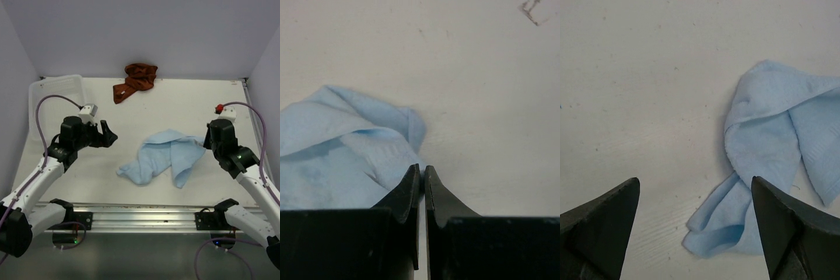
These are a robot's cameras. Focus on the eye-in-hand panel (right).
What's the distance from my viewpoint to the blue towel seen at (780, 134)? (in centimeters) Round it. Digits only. 39
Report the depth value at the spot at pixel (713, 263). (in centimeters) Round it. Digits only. 30
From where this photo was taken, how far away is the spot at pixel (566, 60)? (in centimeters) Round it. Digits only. 28
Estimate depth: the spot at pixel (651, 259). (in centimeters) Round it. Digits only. 27
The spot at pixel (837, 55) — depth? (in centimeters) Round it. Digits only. 51
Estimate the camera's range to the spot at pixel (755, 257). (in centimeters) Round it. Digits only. 33
